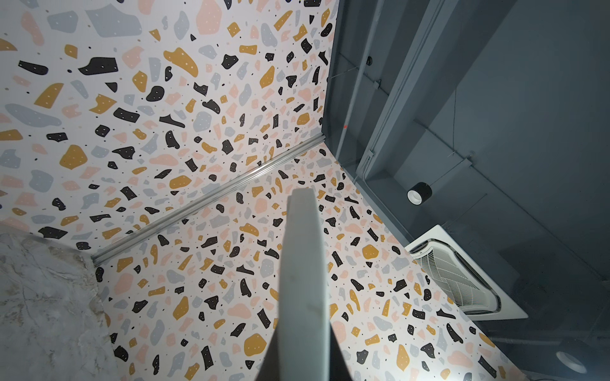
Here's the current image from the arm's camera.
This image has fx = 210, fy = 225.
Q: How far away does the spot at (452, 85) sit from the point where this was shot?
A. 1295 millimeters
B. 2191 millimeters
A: B
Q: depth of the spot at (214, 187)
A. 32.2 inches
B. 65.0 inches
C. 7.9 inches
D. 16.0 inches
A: A
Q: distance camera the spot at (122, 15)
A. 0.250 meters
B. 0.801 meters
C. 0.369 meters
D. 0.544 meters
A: C
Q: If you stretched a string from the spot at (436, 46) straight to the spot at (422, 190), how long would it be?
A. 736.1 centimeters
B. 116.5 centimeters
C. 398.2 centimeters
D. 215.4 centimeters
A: B
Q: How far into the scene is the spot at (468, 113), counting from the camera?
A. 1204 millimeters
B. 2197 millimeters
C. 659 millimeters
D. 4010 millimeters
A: B
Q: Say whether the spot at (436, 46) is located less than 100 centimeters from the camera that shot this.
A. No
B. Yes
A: A
